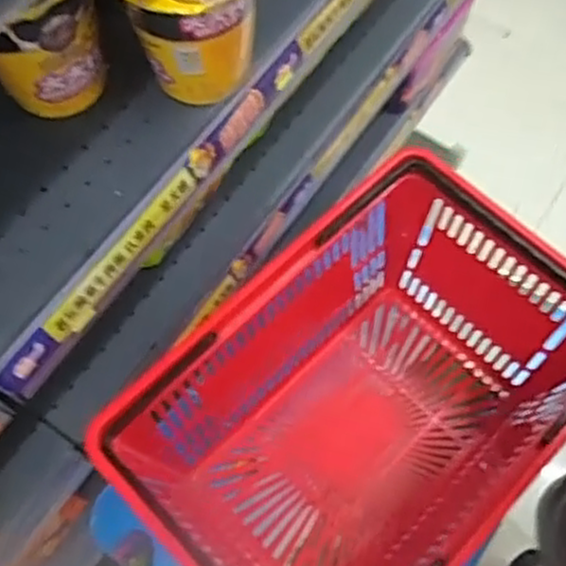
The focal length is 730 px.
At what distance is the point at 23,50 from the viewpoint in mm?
528

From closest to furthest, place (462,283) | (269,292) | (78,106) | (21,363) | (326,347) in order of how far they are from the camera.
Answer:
(21,363) < (78,106) < (269,292) < (462,283) < (326,347)

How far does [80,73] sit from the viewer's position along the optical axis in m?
0.584

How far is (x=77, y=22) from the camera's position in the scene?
0.545m

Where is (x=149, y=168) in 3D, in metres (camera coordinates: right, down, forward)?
(-0.109, -0.094, 0.599)

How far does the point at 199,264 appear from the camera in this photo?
85.0 cm

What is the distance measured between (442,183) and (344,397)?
310 mm

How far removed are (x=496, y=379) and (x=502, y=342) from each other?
75mm

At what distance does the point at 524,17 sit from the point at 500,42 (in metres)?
0.088

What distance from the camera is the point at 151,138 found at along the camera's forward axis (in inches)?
24.16

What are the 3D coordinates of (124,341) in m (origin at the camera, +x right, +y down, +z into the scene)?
(-0.174, 0.064, 0.809)

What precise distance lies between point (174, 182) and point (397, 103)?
644mm

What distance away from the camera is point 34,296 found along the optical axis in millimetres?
564

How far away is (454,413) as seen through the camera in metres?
0.932

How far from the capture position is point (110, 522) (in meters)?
0.866

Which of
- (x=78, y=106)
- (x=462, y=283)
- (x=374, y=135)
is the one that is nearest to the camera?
(x=78, y=106)

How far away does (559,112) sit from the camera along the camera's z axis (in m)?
1.971

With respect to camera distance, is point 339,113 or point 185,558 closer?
point 185,558

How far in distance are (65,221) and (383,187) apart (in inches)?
14.35

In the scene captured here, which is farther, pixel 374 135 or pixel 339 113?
pixel 374 135

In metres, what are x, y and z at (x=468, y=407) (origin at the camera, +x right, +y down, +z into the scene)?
(0.236, 0.157, 0.933)

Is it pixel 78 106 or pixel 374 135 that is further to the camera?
pixel 374 135

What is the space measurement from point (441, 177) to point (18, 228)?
44.6 cm
